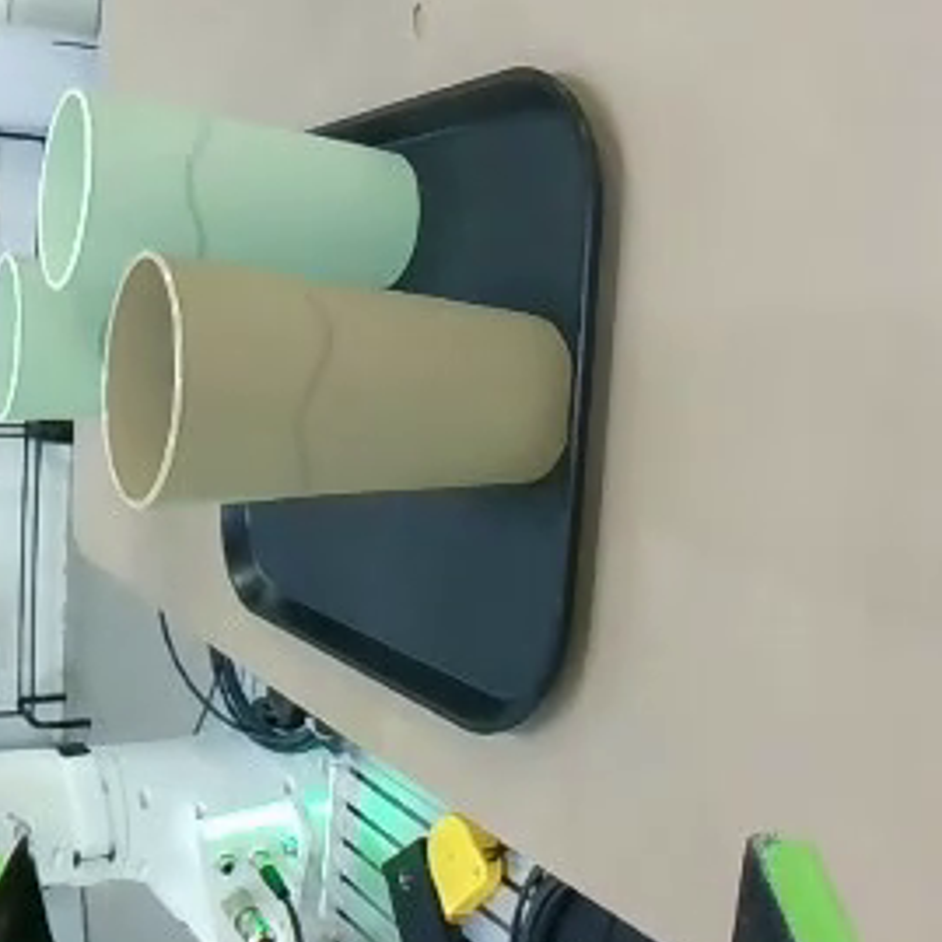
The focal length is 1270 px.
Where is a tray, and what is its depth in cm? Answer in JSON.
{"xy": [435, 593], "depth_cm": 54.9}
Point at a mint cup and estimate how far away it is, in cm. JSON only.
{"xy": [138, 176], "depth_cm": 48.9}
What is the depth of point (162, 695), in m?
3.572
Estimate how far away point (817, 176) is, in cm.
36.0
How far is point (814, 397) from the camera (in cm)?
36.3
